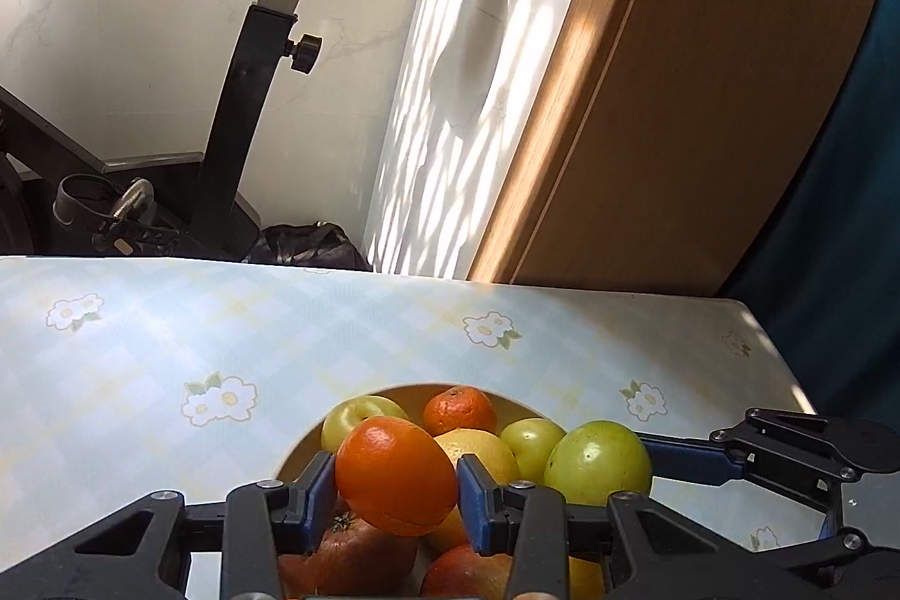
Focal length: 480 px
Is the green apple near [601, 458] farther from the right or left edge of the photo? -> left
Suppose a robot labels objects in order along a horizontal pass, and the green apple gets a later label than the orange near [394, 476]. Did it start at the left or right? -> left
